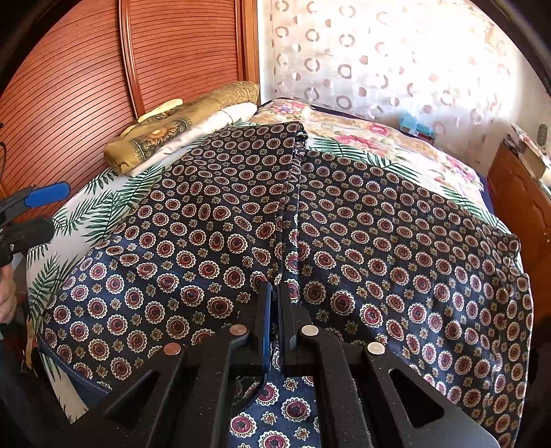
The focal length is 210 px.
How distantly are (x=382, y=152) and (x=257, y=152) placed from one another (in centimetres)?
86.8

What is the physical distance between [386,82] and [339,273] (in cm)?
189.4

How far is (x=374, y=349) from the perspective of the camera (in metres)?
0.064

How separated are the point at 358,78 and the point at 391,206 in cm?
181.5

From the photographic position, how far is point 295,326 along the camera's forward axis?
83 mm

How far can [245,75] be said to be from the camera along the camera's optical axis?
1.013m

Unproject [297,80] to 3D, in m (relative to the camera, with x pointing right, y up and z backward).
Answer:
(0.218, 1.452, -1.642)

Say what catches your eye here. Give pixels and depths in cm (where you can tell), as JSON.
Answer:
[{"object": "patterned garment", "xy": [379, 241], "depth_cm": 19.1}, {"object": "wooden headboard", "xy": [86, 85]}]

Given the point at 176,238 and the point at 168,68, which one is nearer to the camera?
the point at 176,238

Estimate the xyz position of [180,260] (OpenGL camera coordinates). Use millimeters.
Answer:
(-82, -21, -180)

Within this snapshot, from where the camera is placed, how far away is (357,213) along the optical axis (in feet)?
0.709

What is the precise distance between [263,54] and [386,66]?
1.153 m

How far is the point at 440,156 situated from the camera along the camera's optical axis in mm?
897

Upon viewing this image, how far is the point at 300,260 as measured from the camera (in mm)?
174

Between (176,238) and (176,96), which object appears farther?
(176,96)

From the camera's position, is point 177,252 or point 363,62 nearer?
point 177,252

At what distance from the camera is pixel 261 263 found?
17.2cm

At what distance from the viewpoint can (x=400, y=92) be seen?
125.4cm
